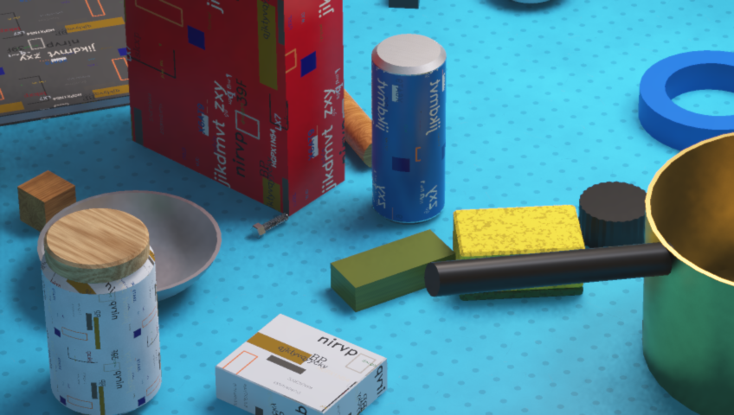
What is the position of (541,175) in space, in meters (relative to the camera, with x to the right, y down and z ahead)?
(0.129, -0.024, 2.212)

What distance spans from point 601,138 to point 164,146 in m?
0.33

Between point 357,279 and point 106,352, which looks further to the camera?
point 357,279

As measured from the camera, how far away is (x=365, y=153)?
7.242 ft

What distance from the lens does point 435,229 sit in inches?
84.78

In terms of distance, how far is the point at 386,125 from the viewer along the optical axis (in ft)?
6.93

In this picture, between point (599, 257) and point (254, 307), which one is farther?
point (254, 307)

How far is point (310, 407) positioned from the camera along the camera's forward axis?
1.94 meters

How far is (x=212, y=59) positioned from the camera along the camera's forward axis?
2146 millimetres

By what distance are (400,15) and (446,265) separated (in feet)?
1.88

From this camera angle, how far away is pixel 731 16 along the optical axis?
2.40 meters

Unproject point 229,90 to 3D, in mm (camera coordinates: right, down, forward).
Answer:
(-99, -85, 2148)

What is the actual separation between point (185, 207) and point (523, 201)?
25.0 centimetres

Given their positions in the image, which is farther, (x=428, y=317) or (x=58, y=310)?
(x=428, y=317)

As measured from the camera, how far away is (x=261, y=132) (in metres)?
2.15

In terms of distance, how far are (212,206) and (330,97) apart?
120mm

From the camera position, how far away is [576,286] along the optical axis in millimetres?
2080
